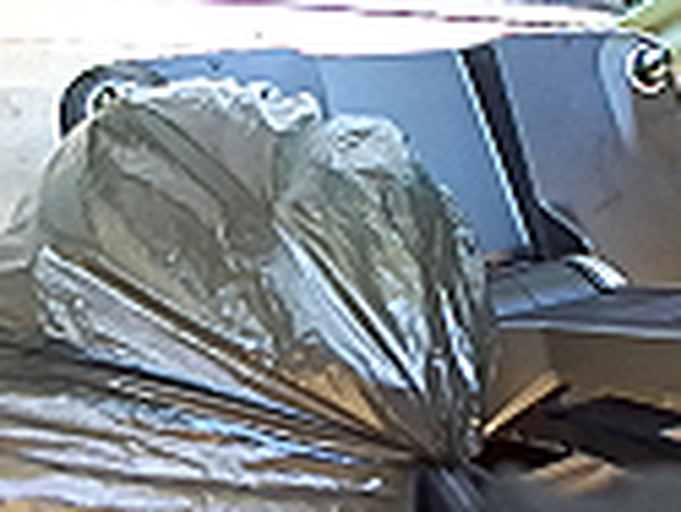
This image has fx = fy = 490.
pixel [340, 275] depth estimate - 16.6 centimeters
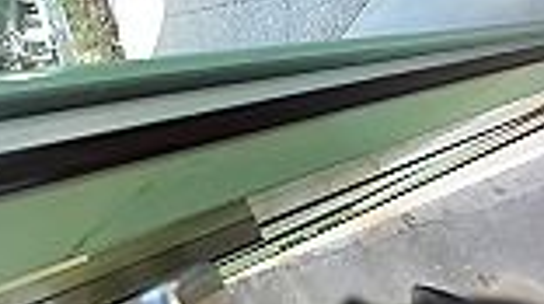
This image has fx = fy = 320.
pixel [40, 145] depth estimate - 12.3 centimeters
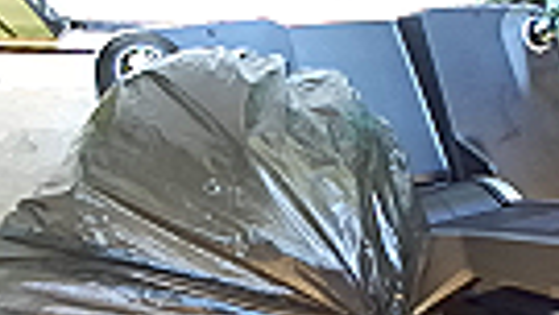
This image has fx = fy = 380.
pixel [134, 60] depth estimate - 42.0 centimeters
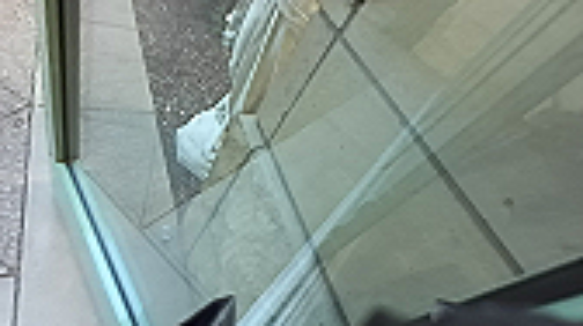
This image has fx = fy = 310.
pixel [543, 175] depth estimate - 22.1 centimeters
